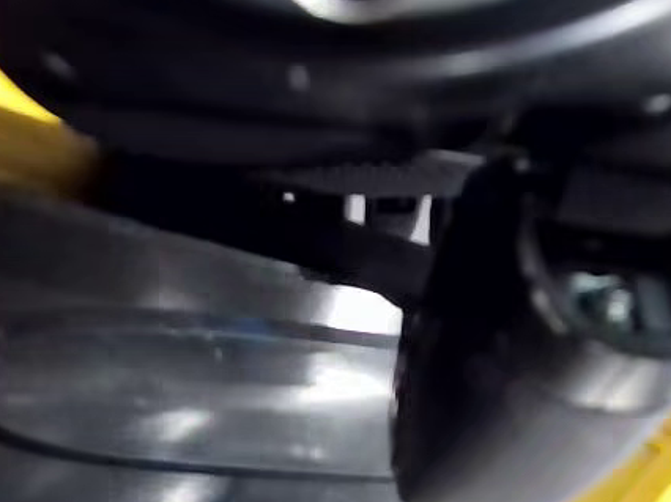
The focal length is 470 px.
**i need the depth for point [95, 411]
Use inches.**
3.6

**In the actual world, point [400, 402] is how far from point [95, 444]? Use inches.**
2.6

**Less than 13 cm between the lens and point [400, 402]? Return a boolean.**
true

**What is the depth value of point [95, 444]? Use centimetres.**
9.4

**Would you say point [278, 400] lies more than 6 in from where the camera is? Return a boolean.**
false

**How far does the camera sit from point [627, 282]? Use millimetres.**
51

